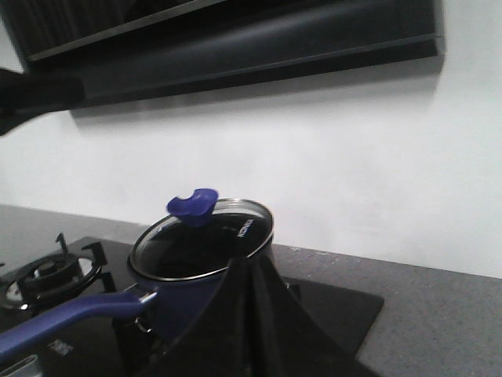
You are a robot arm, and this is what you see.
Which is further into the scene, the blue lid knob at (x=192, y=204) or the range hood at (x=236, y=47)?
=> The range hood
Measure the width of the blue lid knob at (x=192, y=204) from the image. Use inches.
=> Approx. 2.2 inches
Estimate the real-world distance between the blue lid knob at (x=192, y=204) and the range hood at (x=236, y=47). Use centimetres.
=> Approx. 28.2 centimetres
